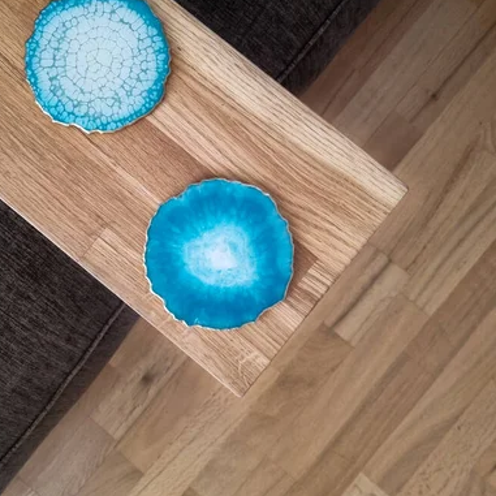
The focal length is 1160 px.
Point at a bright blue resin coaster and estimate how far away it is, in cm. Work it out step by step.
Location: (219, 254)
Edge pixels: (171, 313), (268, 195)
Apparent size = sqrt((268 - 171)^2 + (313 - 195)^2) = 153 px
Real size: about 10.0 cm
Distance = focal length * real size / apparent size = 1160 * 10.0 / 153 = 75.8 cm
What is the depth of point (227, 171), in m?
0.775
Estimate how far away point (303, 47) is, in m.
0.922
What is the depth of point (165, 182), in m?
0.777
